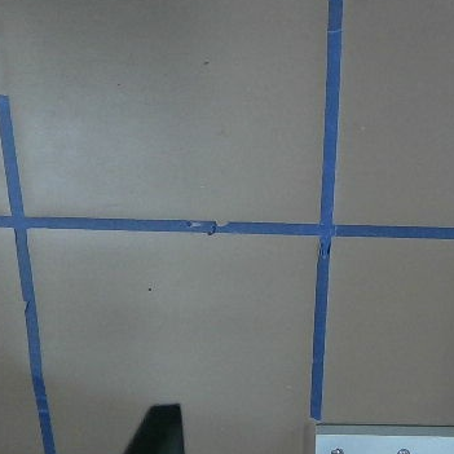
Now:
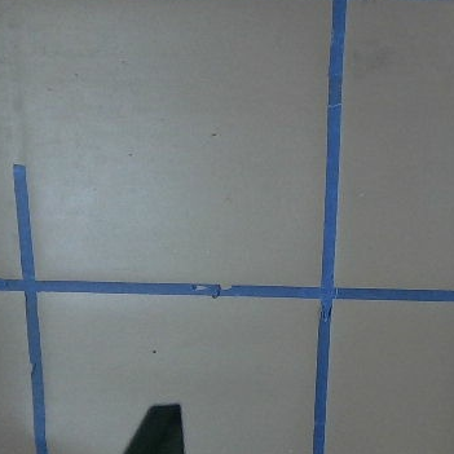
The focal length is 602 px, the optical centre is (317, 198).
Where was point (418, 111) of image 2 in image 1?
[423, 38]
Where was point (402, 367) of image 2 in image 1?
[402, 305]
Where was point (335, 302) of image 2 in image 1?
[334, 239]
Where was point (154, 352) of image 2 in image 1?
[149, 290]
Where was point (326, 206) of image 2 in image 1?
[325, 140]
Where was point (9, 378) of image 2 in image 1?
[3, 315]
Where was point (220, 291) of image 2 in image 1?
[216, 228]
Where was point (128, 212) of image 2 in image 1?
[118, 146]
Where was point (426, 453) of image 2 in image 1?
[424, 389]
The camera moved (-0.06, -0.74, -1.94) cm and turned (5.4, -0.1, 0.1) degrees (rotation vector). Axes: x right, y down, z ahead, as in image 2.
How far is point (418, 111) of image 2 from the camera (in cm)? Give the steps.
Same point in image 1: (423, 38)
Lens distortion: small
Without the rotation = (423, 38) rotated by (-5.4, 0.1, -0.1) degrees = (422, 97)
Shift in y = 97 - 111 = -14 px
Pixels from centre = 97 - 198 = -101 px
Depth = (focal length * move down - pixels from centre * move ahead) / shift = (602 * (-0.74) - (-101) * (-1.94)) / (-14) = (-445.48 - 195.94) / (-14) = -641.42 / (-14) = 45.8 cm
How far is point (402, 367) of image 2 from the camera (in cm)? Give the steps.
Same point in image 1: (402, 305)
Lens distortion: small
Without the rotation = (402, 305) rotated by (-5.4, 0.1, -0.1) degrees = (405, 365)
Shift in x = 405 - 402 = 3 px, too small to triangulate
Depth by eye: about 51.7 cm
